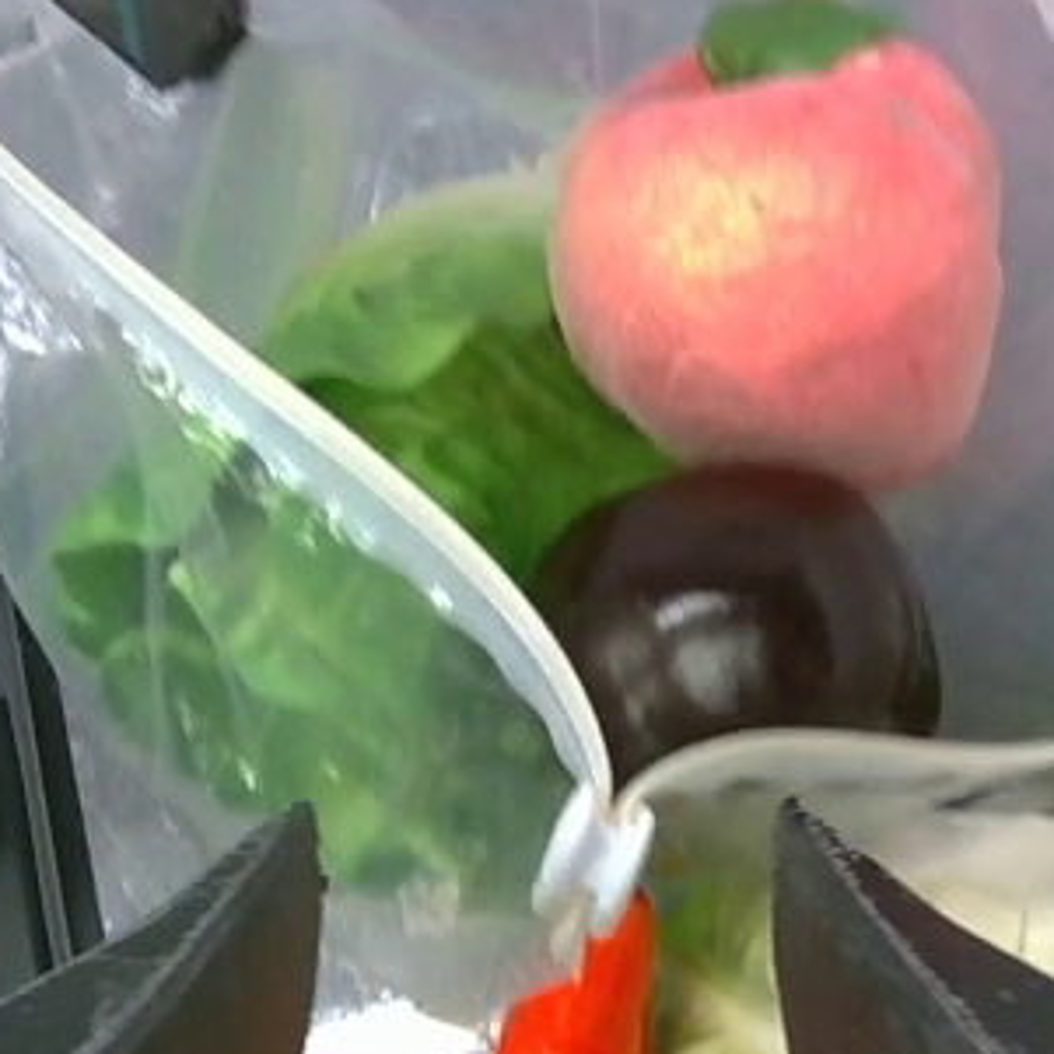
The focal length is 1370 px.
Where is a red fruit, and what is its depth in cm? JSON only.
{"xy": [775, 246], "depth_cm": 19.0}
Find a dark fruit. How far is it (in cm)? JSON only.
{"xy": [730, 597], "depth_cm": 19.5}
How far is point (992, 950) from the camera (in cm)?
10.4
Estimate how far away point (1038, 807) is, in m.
0.236
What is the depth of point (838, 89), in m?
0.192
